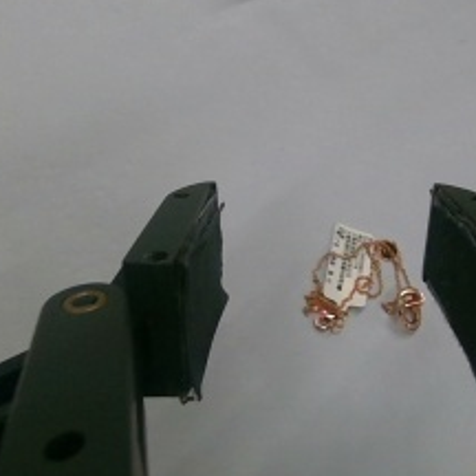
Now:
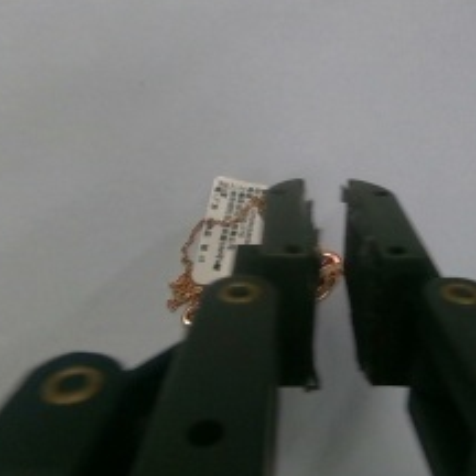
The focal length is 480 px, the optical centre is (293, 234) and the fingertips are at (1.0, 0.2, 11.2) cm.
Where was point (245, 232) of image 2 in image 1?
[358, 265]
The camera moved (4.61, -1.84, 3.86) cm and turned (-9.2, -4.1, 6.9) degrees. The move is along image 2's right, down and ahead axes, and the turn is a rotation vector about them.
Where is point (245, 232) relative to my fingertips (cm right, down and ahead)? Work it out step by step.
Match in image 1: (358, 265)
Lens distortion: small
With the camera's turn undone = (358, 265) rotated by (9.2, 4.1, -6.9) degrees = (392, 178)
Parallax in x = 392 − 245 = 147 px
Pixels from centre = 392 − 293 = 99 px
Depth = (focal length × move right − pixels from centre × move ahead) / parallax = (480 × 4.61 − 99 × 3.86) / 147 = (2212.8 − 382.14) / 147 = 1830.66 / 147 = 12.5 cm
Right of the camera = (x − centre x) × depth / focal length = (245 − 293) × 12.5 / 480 = -1.2 cm
Down from the camera = (y − centre y) × depth / focal length = (232 − 234) × 12.5 / 480 = -0.1 cm
From the fingertips = (right, down, depth) − fingertips = (-1.2, -0.1, 12.5) − (1.0, 0.2, 11.2) = (-2.2, -0.3, 1.3) cm
Between the fingers? maybe
